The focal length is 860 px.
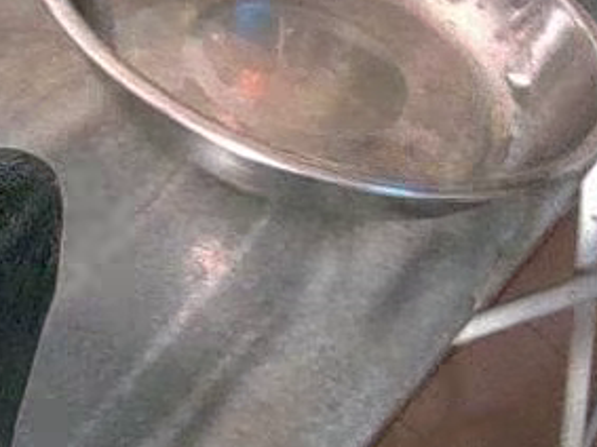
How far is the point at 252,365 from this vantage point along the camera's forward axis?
16.7 cm

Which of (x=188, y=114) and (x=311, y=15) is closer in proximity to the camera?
(x=188, y=114)

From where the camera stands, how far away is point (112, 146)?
0.648 ft

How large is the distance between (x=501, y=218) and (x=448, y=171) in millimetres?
19

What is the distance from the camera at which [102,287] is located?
0.554ft

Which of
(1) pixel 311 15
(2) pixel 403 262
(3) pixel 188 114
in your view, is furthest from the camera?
(1) pixel 311 15

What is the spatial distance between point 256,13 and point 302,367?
4.91 inches

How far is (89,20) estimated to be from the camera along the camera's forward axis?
0.221m

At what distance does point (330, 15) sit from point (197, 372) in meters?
0.142

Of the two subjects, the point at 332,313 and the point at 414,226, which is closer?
the point at 332,313

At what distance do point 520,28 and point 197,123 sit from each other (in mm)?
139

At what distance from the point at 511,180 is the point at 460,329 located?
0.036 metres

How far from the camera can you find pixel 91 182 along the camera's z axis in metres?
0.188

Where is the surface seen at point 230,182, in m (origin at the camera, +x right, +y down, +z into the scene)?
(-0.016, -0.010, 0.196)

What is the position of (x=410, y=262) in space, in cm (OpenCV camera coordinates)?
(2.6, 0.9, 20.0)

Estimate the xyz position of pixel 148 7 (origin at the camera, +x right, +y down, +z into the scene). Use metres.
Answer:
(-0.043, -0.062, 0.240)

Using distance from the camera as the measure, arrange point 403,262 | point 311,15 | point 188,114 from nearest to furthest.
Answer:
point 188,114, point 403,262, point 311,15

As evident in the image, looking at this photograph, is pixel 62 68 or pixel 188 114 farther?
pixel 62 68

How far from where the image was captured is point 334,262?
0.193 m

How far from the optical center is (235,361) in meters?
0.166

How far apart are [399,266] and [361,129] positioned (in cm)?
4.9

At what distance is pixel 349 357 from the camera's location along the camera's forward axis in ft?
0.577

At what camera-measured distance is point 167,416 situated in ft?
0.505
